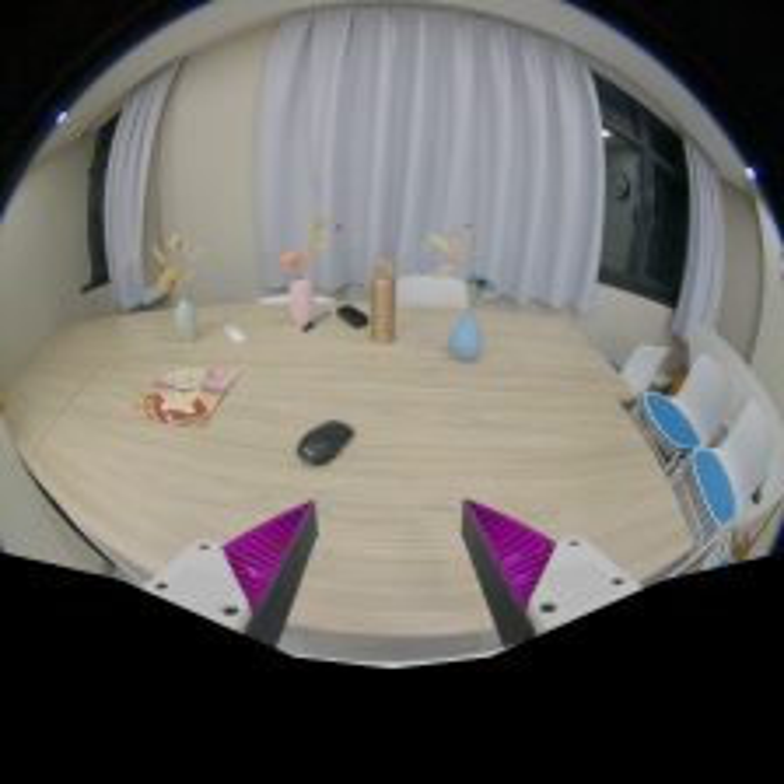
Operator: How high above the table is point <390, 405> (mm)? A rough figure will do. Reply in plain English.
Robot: Its height is 0 millimetres.
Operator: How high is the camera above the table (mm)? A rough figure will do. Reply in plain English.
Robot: It's 388 millimetres up.
